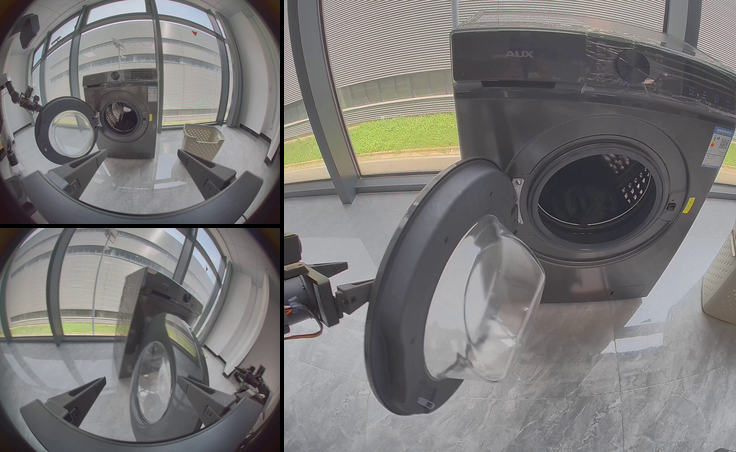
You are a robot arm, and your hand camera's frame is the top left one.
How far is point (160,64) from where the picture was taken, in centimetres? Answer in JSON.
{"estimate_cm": 89}
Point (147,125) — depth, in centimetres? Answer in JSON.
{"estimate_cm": 59}
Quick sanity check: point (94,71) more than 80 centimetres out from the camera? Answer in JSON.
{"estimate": true}
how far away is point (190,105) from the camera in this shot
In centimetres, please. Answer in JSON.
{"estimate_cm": 117}
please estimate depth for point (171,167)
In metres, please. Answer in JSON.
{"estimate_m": 0.58}
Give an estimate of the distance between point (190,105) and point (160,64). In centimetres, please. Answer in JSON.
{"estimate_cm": 85}
